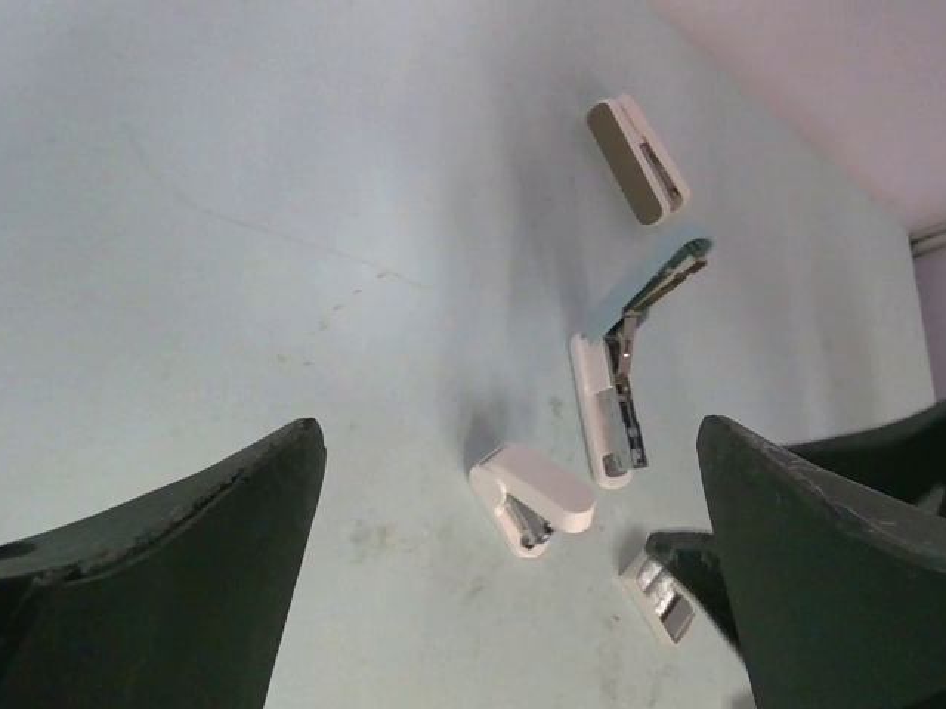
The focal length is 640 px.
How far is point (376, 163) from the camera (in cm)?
37.1
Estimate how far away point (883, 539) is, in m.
0.077
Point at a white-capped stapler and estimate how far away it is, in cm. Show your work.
Location: (600, 346)
Endpoints: (589, 465), (656, 241)
Size in the image = sqrt((656 - 589)**2 + (465 - 241)**2) = 234 px
Real size ~ 14.7 cm
Distance = focal length * real size / size in the image = 640 * 14.7 / 234 = 40.2 cm
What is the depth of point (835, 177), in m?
0.771
